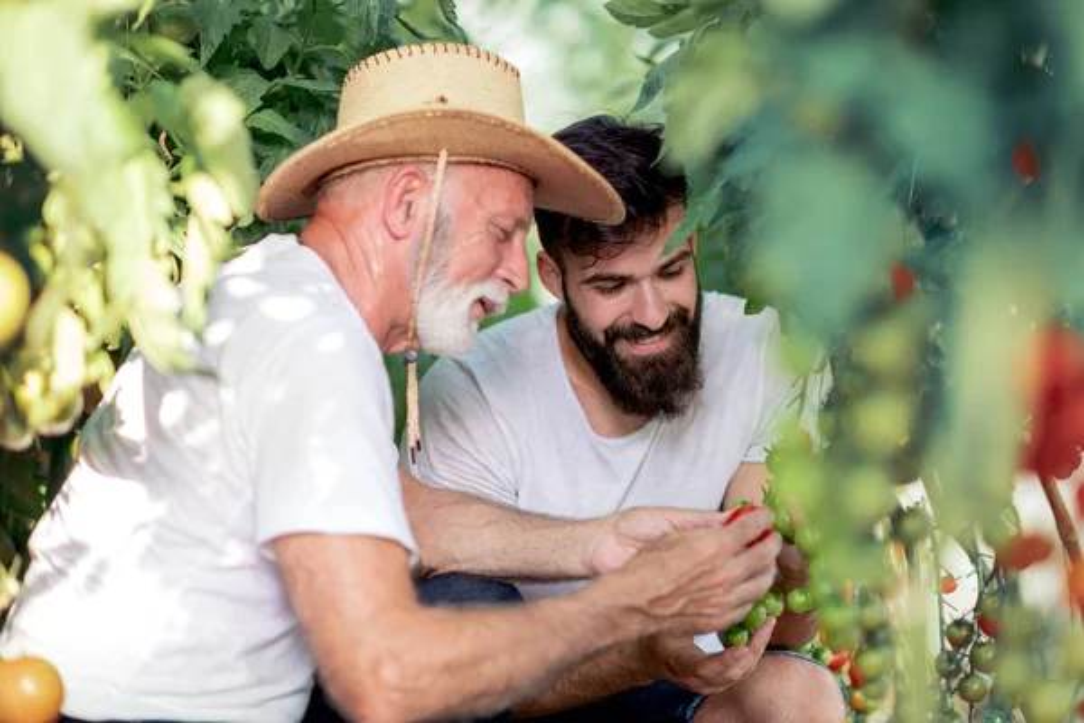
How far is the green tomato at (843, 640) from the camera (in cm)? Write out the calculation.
Endpoints: (822, 636), (859, 636)
Actual size: about 2.5 cm
Apparent size = 859 - 822 = 37 px
Focal length: about 2590 px
Distance = focal length * actual size / apparent size = 2590 * 2.5 / 37 = 175.0 cm
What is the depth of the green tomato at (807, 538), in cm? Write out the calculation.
Endpoints: (806, 525), (806, 555)
Actual size: about 2.1 cm
Apparent size = 555 - 525 = 30 px
Distance = focal length * actual size / apparent size = 2590 * 2.1 / 30 = 181.3 cm
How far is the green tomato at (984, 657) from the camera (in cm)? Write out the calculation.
Endpoints: (988, 640), (988, 673)
Actual size: about 2.1 cm
Apparent size = 673 - 640 = 33 px
Distance = focal length * actual size / apparent size = 2590 * 2.1 / 33 = 164.8 cm
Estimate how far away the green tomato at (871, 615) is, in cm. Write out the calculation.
Endpoints: (874, 597), (873, 629)
Actual size: about 2.1 cm
Apparent size = sqrt((874 - 873)^2 + (629 - 597)^2) = 32 px
Distance = focal length * actual size / apparent size = 2590 * 2.1 / 32 = 170.0 cm
